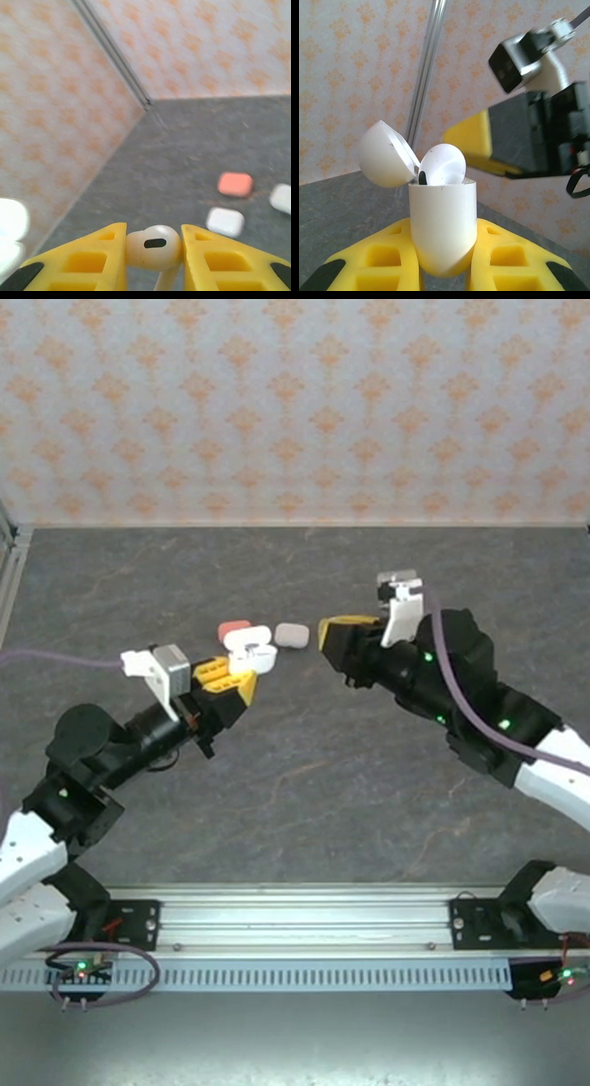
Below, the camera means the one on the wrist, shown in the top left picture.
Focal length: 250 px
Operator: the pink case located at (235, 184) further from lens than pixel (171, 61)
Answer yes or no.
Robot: no
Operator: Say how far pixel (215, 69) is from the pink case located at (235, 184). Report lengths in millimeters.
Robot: around 345 mm
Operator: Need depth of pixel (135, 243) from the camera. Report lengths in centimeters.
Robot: around 8.5 cm
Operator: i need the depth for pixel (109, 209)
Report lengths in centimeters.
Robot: around 60.4 cm
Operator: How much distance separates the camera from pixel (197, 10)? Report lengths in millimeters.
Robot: around 554 mm
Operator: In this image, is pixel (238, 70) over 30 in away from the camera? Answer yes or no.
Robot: no
